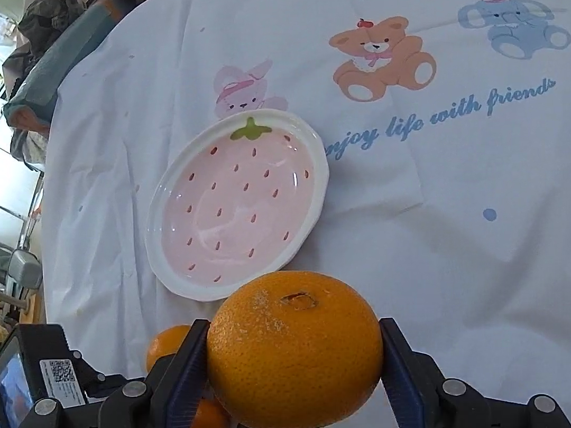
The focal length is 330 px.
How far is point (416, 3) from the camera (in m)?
0.295
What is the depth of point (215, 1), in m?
0.476
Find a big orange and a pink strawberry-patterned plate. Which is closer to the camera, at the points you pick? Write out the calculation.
Big orange: pixel (294, 342), depth ≈ 9.3 cm
Pink strawberry-patterned plate: pixel (235, 206), depth ≈ 31.8 cm
Depths: 9.3 < 31.8
Closer to the camera: big orange
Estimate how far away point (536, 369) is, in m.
0.148
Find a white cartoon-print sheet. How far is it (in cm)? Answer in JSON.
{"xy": [514, 96], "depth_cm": 21.1}
